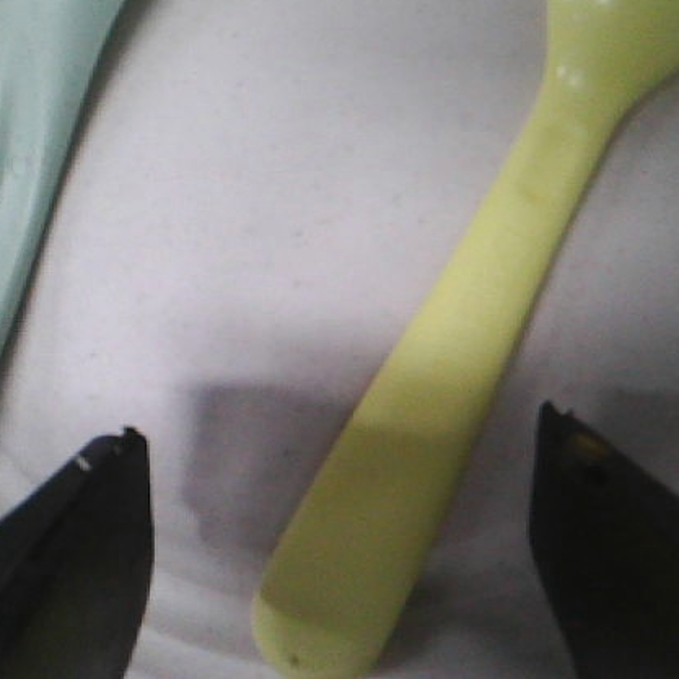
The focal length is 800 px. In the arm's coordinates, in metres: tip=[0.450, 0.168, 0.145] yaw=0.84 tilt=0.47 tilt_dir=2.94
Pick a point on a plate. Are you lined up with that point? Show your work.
Plate: pixel (315, 93)
Spot straight below the gripper: (359, 473)
Gap right in the image ≈ -0.007 m
Gap up in the image ≈ 0.062 m
Image right, in the arm's axes = (cos(yaw), sin(yaw)) = (cos(0.84), sin(0.84)) = (0.667, 0.745)
Image up, in the arm's axes = (-sin(yaw), cos(yaw)) = (-0.745, 0.667)
Move = gap right × image right + gap up × image up = -0.007 × (0.667, 0.745) + 0.062 × (-0.745, 0.667) = (-0.051, 0.036) m
Goal = tip + move = (0.450, 0.168) + (-0.051, 0.036) = (0.399, 0.204) m
Length of the move = √((-0.051)² + 0.036²) = 0.062 m
Lined up (within 0.02 m)? 0.062 ≥ 0.02, so no
